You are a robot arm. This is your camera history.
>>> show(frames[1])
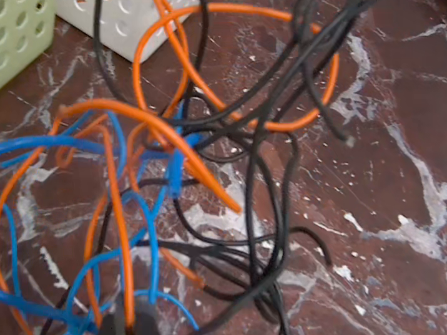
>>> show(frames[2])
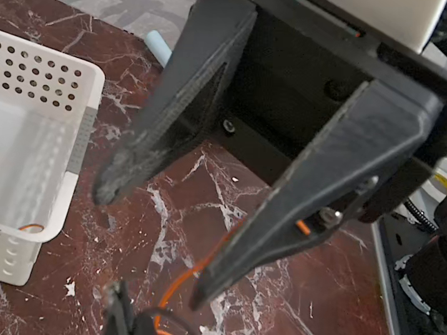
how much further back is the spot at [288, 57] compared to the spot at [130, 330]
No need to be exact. Looks like 0.06 meters.
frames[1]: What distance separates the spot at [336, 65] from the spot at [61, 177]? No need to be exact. Roughly 0.20 meters.
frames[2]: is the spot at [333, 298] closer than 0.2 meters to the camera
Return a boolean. False
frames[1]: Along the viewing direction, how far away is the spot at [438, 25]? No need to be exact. The spot at [438, 25] sits about 0.37 meters away.
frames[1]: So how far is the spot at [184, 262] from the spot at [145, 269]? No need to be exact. Looks like 0.02 meters.
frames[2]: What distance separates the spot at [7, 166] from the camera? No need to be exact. About 0.39 meters.
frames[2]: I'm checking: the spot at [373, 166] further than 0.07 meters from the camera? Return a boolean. True
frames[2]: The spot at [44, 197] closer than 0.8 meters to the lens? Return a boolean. True
